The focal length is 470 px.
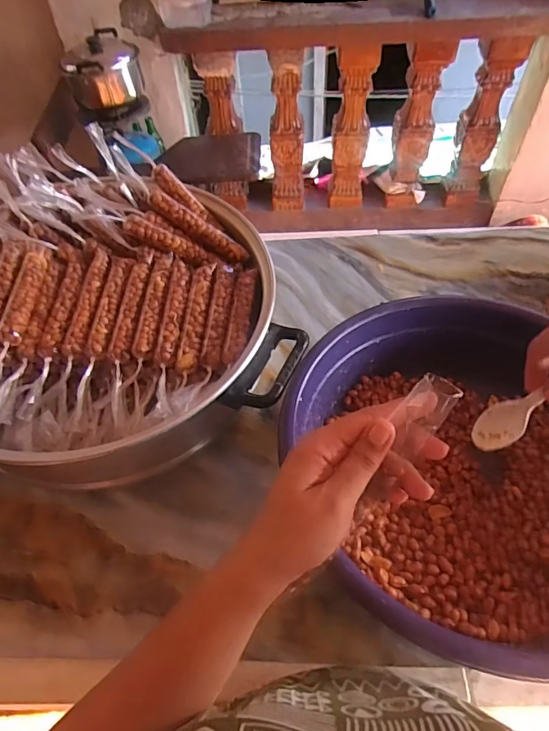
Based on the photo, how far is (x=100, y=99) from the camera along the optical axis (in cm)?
130.8

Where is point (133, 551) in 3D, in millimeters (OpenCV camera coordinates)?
(-139, 184, 458)

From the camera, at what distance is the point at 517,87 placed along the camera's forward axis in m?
1.678

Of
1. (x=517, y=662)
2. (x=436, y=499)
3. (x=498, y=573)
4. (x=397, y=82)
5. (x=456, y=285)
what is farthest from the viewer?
(x=397, y=82)

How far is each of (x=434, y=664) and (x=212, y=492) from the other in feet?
0.843

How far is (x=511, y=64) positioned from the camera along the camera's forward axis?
149.1 cm

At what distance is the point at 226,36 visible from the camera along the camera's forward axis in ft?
4.659

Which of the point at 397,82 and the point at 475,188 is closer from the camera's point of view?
the point at 397,82

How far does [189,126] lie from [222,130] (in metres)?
0.120

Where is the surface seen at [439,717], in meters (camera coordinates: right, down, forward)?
(0.090, 0.192, 0.253)

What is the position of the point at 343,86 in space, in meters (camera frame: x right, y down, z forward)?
(0.234, -0.945, 1.576)

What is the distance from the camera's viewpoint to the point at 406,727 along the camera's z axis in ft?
0.807

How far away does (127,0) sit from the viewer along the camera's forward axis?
135.3cm

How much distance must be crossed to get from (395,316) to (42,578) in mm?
438

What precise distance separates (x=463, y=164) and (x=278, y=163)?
2.297 feet

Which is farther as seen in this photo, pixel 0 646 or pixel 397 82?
pixel 397 82

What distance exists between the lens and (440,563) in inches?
15.46

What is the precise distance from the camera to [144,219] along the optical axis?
55.3cm

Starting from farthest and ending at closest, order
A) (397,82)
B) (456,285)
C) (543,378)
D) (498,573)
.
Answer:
(397,82), (456,285), (498,573), (543,378)

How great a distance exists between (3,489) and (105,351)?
187 millimetres

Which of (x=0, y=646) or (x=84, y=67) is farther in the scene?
(x=84, y=67)

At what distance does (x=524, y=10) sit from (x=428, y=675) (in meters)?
1.704

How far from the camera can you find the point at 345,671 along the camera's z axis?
34.0cm
